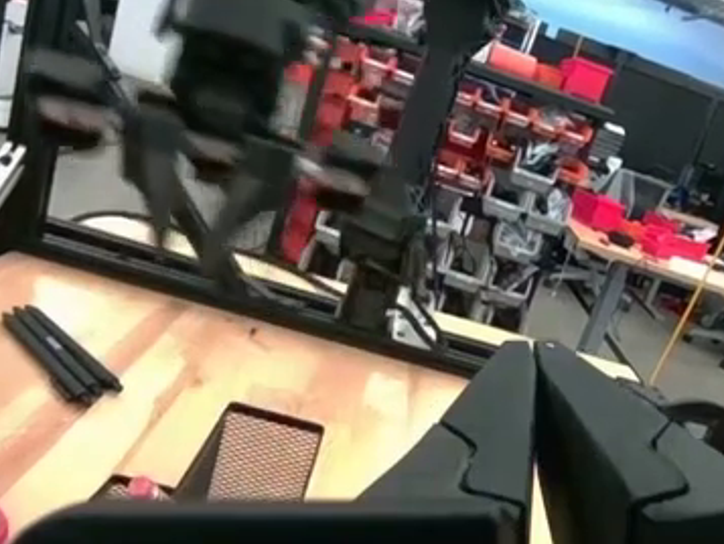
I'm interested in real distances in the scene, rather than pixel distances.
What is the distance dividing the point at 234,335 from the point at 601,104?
2034 millimetres

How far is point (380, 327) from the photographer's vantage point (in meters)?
0.73

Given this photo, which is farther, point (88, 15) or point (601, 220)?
point (601, 220)

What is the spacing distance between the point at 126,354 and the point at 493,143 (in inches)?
75.54

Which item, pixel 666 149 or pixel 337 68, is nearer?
pixel 337 68

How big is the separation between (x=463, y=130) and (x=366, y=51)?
0.52 m

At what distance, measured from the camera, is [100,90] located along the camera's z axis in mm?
347

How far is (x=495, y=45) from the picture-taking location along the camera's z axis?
2.27 m

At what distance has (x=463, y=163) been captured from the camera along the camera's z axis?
92.17 inches

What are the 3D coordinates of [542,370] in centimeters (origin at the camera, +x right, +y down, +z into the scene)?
(2.5, 1.4, 8.7)

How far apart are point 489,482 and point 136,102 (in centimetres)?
33.7

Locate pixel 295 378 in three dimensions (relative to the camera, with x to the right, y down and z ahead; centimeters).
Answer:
(-5.9, 9.8, 62.7)

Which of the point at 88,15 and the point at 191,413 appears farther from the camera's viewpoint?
the point at 88,15

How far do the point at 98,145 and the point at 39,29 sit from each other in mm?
372

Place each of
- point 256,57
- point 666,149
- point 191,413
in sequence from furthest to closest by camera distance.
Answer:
point 666,149
point 191,413
point 256,57

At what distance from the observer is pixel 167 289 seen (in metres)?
0.73

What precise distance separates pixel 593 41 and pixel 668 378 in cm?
275.0

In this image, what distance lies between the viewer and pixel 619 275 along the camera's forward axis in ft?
8.96

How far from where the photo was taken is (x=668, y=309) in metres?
4.10

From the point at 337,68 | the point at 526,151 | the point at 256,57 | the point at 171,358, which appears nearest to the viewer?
the point at 256,57

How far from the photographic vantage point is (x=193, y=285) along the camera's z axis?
72.7 centimetres

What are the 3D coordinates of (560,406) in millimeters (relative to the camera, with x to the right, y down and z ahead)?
(25, 17, 78)

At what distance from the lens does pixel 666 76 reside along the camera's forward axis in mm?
4481
